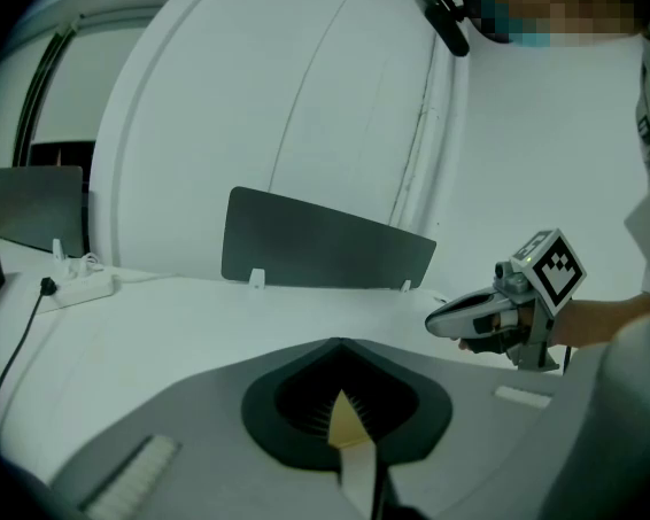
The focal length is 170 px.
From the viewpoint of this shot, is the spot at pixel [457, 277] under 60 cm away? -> No.
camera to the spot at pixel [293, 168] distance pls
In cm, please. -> 49.4 cm.
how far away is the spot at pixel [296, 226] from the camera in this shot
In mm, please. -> 439 mm.
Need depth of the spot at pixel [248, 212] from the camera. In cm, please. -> 38.3 cm.
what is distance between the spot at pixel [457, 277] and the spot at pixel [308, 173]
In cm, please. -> 85.7 cm.
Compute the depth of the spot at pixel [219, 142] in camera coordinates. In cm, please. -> 38.5 cm.
